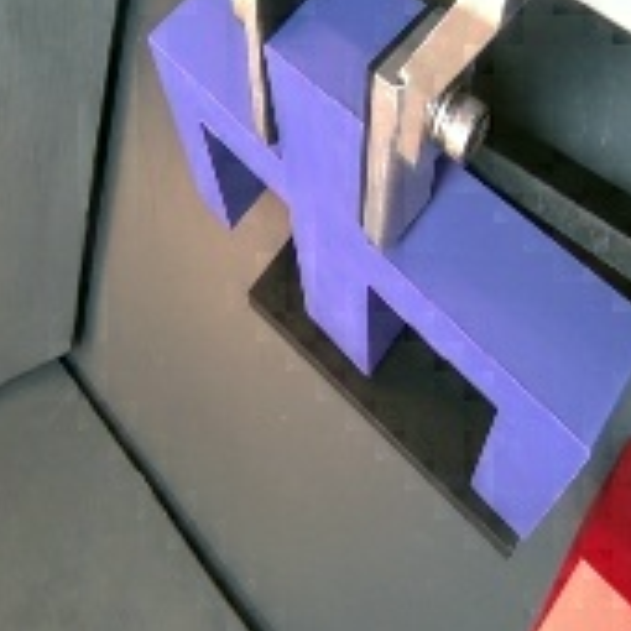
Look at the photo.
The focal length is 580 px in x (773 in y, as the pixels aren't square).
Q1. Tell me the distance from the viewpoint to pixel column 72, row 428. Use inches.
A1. About 15.0 inches

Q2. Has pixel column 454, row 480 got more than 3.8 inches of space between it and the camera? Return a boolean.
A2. True

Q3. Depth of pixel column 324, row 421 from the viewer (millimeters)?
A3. About 271 millimeters

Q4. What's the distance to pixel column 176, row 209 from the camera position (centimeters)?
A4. About 31.1 centimeters

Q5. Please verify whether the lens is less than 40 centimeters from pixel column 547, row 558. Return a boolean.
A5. True

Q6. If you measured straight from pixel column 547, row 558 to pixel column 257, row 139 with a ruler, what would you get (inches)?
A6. About 6.1 inches

